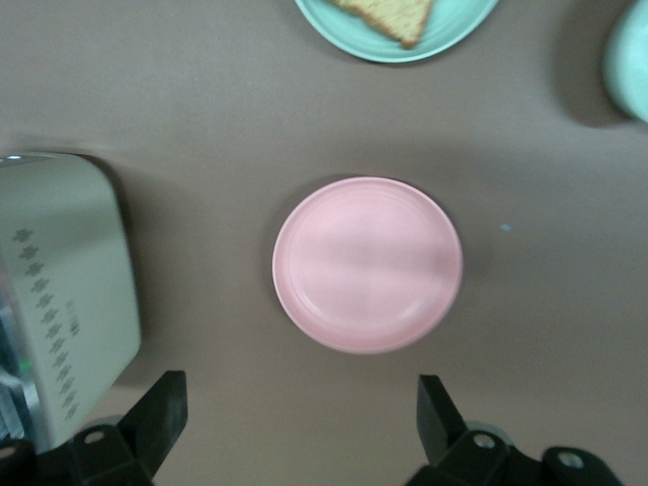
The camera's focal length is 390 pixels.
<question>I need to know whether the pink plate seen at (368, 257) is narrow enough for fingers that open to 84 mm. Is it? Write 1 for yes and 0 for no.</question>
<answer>0</answer>
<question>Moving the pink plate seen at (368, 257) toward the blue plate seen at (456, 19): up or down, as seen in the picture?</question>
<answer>up</answer>
